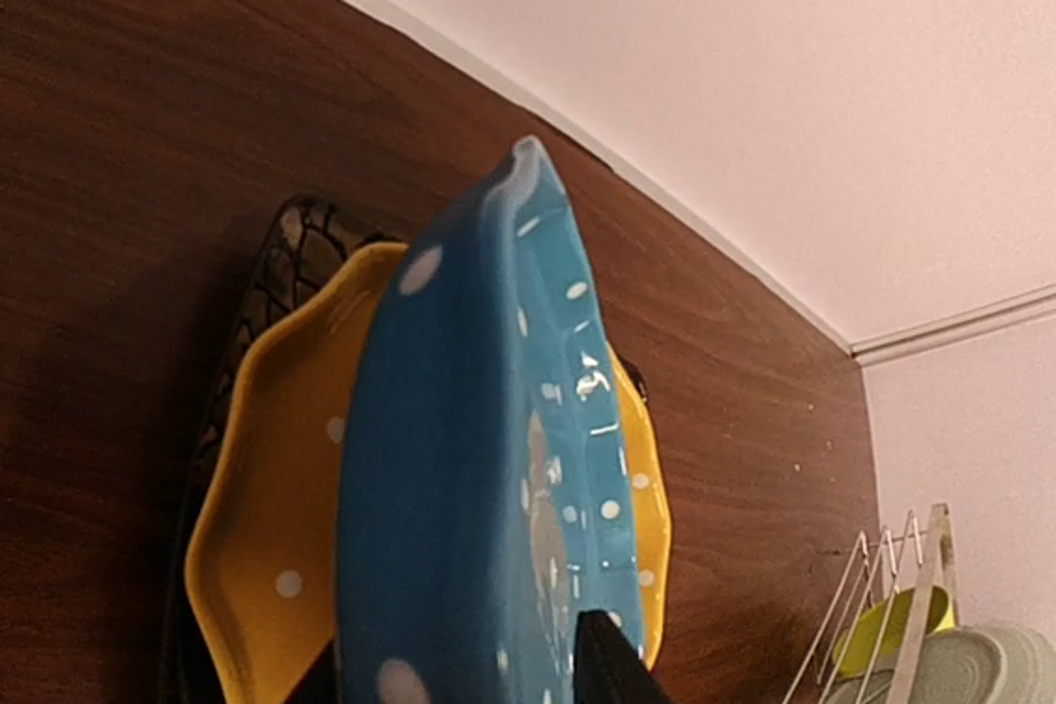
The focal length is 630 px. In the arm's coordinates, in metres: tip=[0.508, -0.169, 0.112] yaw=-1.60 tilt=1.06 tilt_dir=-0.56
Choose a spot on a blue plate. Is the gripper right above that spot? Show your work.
Blue plate: at (484, 527)
Where the gripper would land: (291, 610)
Gap right in the image ~ -0.023 m, ignoring height (the point only appears right of the landing spot because of the viewpoint)
Gap up in the image ~ 0.015 m
Image right, in the arm's axes = (cos(yaw), sin(yaw)) = (cos(-1.60), sin(-1.60)) = (-0.029, -1.000)
Image up, in the arm's axes = (-sin(yaw), cos(yaw)) = (1.000, -0.029)
Move = gap right * image right + gap up * image up = -0.023 * (-0.029, -1.000) + 0.015 * (1.000, -0.029) = (0.016, 0.023) m
New position = tip + move = (0.508, -0.169) + (0.016, 0.023) = (0.524, -0.146) m
Distance to move = sqrt(0.016**2 + 0.023**2) = 0.028 m
Lined up (within 0.02 m)? 0.028 >= 0.02, so no
